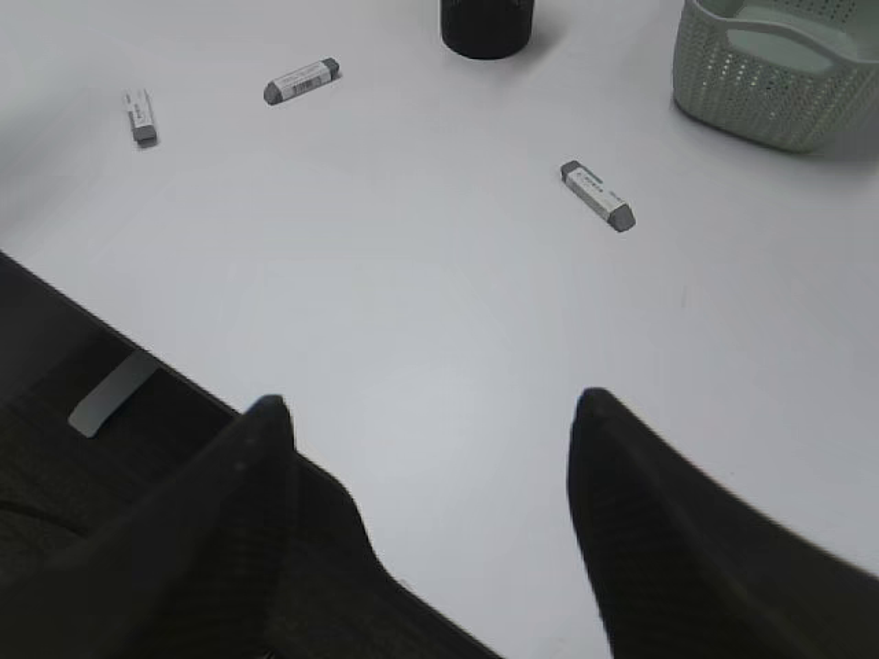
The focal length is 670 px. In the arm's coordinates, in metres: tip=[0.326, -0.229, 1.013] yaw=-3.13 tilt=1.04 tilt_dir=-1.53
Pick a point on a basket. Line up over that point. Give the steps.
Basket: pixel (779, 74)
Going straight down, the gripper lands at: (450, 648)
Offset right in the picture: about 0.224 m
Offset up in the picture: about 0.324 m
Picture right, in the arm's axes = (cos(yaw), sin(yaw)) = (cos(-3.13), sin(-3.13)) = (-1.000, -0.012)
Picture up, in the arm's axes = (-sin(yaw), cos(yaw)) = (0.012, -1.000)
Move = offset right * picture right + offset up * picture up = 0.224 * (-1.000, -0.012) + 0.324 * (0.012, -1.000) = (-0.220, -0.327) m
Goal = tip + move = (0.326, -0.229) + (-0.220, -0.327) = (0.106, -0.556) m
Distance to move = sqrt((-0.220)^2 + (-0.327)^2) = 0.394 m
Lined up already (within 0.02 m)? 0.394 >= 0.02, so no
